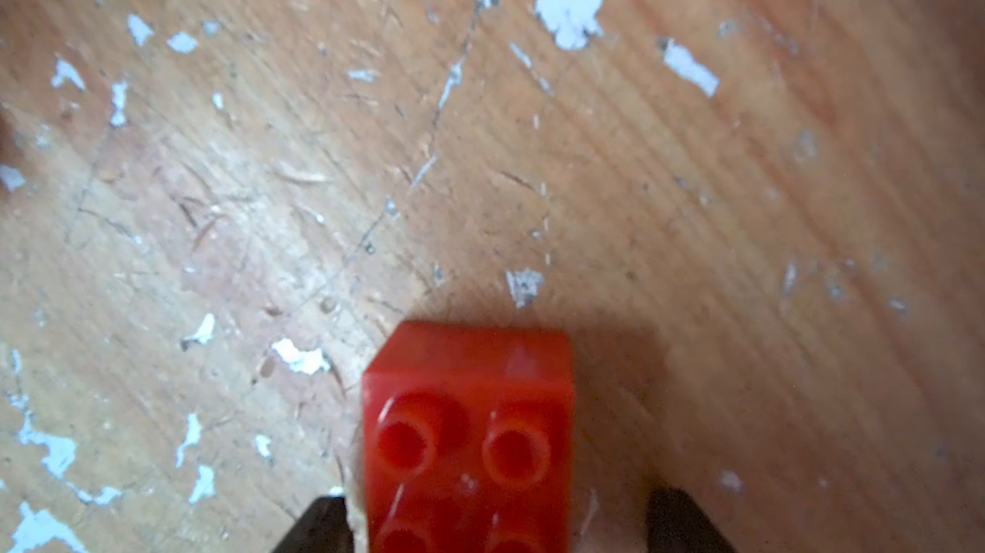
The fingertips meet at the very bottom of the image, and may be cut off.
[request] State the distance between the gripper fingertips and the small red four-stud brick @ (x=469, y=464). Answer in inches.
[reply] 1 in
